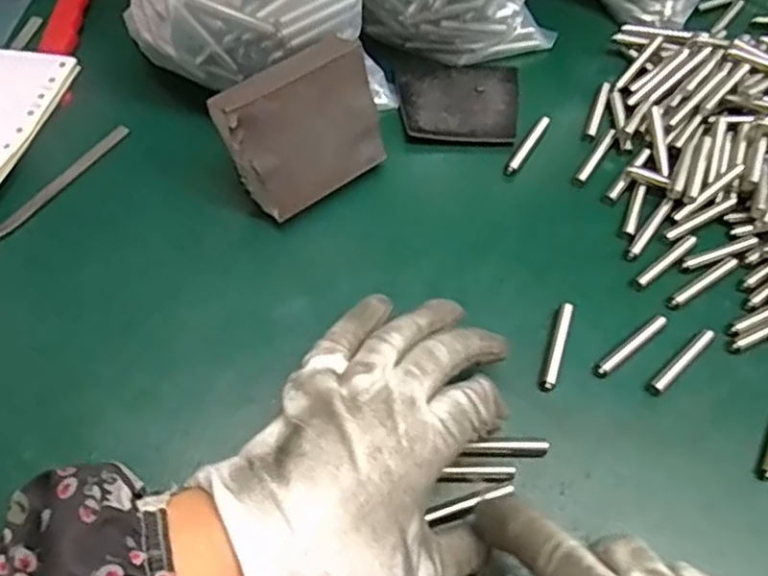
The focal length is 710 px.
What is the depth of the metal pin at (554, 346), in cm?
35.7
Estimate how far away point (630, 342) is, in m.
0.355
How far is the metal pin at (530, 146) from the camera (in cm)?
42.3
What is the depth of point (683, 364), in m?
0.353
